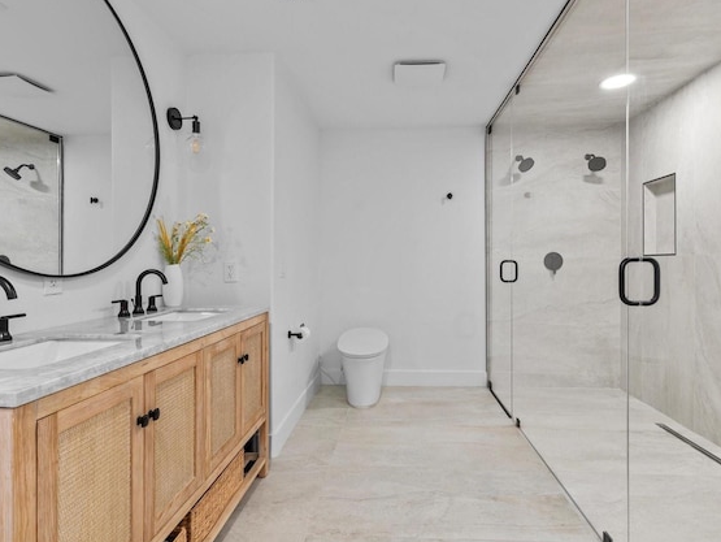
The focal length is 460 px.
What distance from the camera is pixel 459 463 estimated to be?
105 inches

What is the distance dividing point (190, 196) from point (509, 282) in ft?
7.30

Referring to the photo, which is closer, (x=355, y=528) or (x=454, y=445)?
(x=355, y=528)

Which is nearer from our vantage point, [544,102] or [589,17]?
[589,17]

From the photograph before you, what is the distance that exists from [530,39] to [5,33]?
2.41 m

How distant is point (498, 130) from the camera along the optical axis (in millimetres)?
3757

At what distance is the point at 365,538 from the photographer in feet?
6.42

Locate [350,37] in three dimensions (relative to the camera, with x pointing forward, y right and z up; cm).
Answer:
(255, -6, 129)

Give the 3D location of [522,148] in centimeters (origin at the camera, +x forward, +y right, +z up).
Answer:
(296, 105, 79)

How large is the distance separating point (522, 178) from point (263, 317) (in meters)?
1.83

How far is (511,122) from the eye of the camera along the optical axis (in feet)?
10.9

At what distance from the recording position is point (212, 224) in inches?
108

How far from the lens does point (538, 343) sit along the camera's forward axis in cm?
270

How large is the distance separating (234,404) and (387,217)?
8.51 feet

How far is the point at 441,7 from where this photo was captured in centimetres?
224

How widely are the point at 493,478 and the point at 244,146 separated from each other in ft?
7.56

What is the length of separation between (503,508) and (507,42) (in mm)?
2449

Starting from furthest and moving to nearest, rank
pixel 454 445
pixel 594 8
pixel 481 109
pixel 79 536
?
pixel 481 109 > pixel 454 445 > pixel 594 8 > pixel 79 536

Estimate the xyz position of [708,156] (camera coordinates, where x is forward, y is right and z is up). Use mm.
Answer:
(1233, 943, 310)

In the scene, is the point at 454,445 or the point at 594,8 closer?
the point at 594,8

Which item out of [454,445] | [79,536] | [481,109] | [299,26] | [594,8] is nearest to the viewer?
[79,536]

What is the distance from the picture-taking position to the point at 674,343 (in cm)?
140

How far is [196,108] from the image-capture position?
9.06ft
